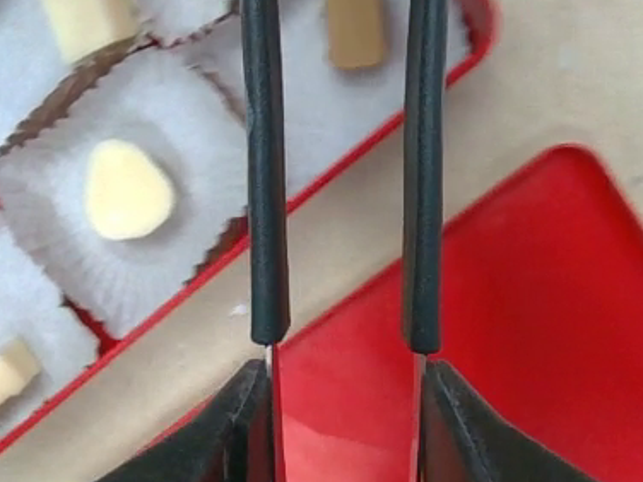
Seen from the camera, the surface at (x=247, y=40) lies at a depth of 127 millimeters.
The camera sees the surface at (x=218, y=202) at a depth of 262 millimeters.
The depth of the surface at (x=457, y=45) is 255 millimeters.
From the look of it, the surface at (x=214, y=286) is 281 millimeters from the camera.
The surface at (x=151, y=356) has a depth from the camera of 285 millimeters.
The camera sees the surface at (x=582, y=28) at a depth of 267 millimeters.
Measured from the camera, the surface at (x=313, y=318) is 280 millimeters away.
